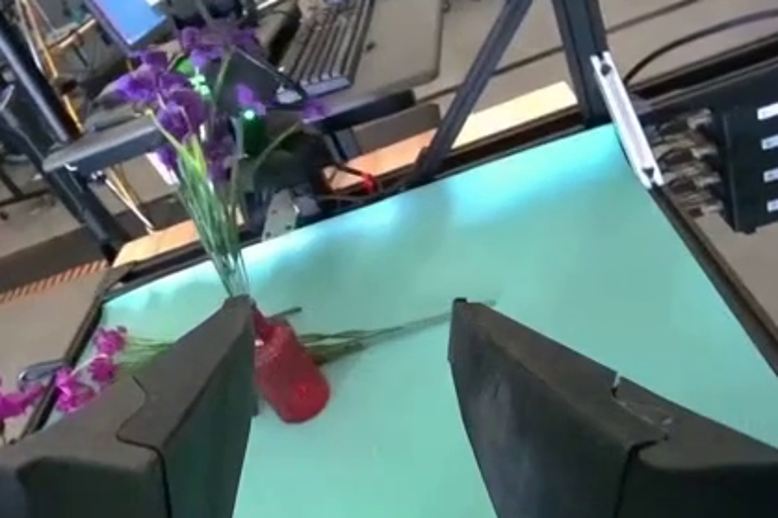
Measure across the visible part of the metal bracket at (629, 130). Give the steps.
Physical size ~ 14.7 cm
Edge pixels: (598, 56), (653, 186)
Apparent size = sqrt((653 - 598)**2 + (186 - 56)**2) = 141 px
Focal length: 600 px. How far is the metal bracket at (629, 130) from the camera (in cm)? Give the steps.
Distance = focal length * physical size / apparent size = 600 * 14.7 / 141 = 62.6 cm
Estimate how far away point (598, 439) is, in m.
0.062
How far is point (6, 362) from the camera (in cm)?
276.1
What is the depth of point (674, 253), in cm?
51.7
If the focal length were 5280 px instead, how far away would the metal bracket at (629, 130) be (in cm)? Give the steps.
Distance = focal length * physical size / apparent size = 5280 * 14.7 / 141 = 550.5 cm
